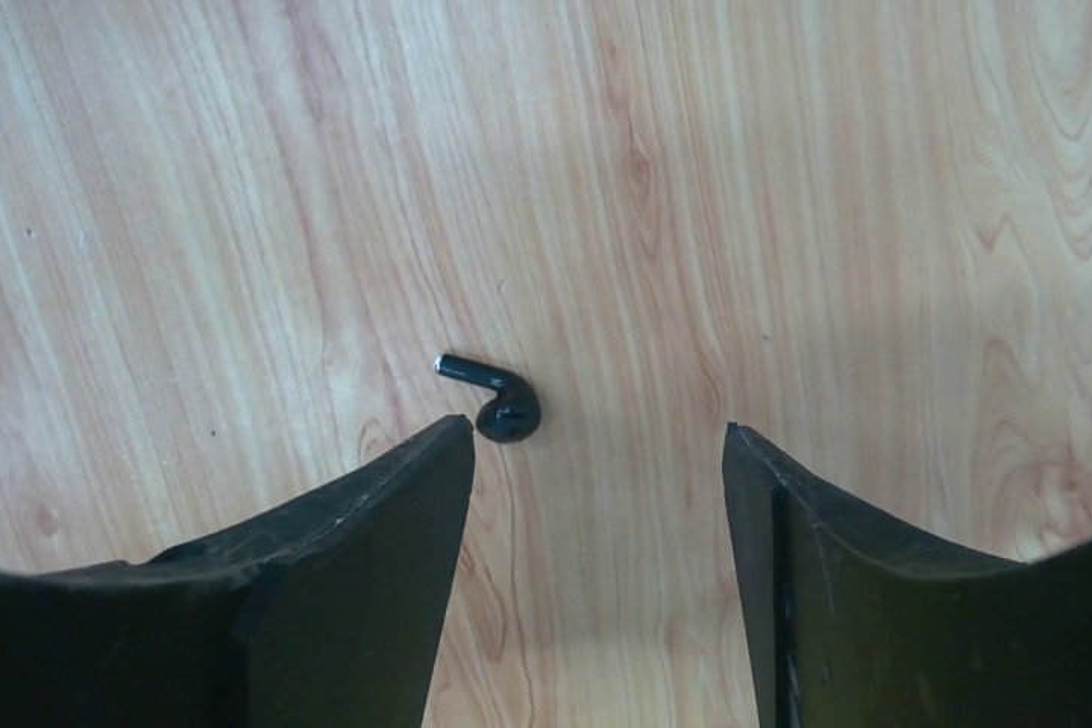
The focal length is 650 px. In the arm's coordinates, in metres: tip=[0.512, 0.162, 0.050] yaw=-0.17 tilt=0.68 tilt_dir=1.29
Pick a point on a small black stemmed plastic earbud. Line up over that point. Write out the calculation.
Small black stemmed plastic earbud: at (508, 417)
Going straight down, the gripper lands at: (591, 401)
Offset right in the picture ≈ -0.023 m
Offset up in the picture ≈ -0.002 m
Picture right, in the arm's axes = (cos(yaw), sin(yaw)) = (cos(-0.17), sin(-0.17)) = (0.986, -0.169)
Picture up, in the arm's axes = (-sin(yaw), cos(yaw)) = (0.169, 0.986)
Move = offset right × picture right + offset up × picture up = -0.023 × (0.986, -0.169) + (-0.002) × (0.169, 0.986) = (-0.023, 0.002) m
New position = tip + move = (0.512, 0.162) + (-0.023, 0.002) = (0.489, 0.164) m
Distance to move = √((-0.023)² + 0.002²) = 0.023 m
Already lined up (within 0.02 m)? 0.023 ≥ 0.02, so no
